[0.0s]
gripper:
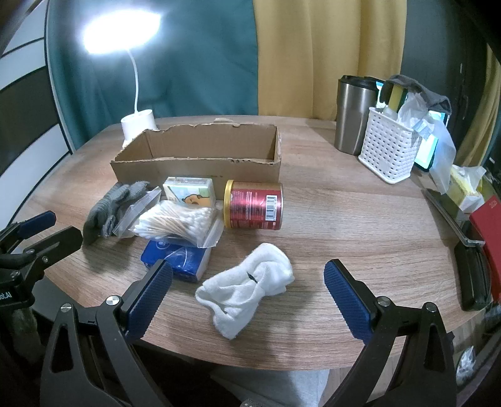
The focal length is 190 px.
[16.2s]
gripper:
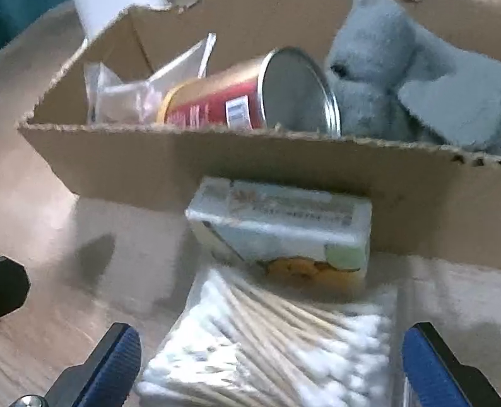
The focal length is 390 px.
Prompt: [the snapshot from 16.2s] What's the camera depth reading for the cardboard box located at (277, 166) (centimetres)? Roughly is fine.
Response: 13

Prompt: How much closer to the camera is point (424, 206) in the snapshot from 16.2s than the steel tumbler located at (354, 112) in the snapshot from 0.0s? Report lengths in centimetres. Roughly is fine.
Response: 18

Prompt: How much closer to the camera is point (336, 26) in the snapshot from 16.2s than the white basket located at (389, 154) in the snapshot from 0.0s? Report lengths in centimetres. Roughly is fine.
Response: 6

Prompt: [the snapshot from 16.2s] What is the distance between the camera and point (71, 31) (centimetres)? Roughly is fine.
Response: 44

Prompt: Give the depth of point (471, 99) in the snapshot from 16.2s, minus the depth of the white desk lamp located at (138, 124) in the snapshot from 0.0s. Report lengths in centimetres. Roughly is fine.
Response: -27

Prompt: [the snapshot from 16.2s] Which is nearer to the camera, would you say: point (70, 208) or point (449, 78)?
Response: point (449, 78)

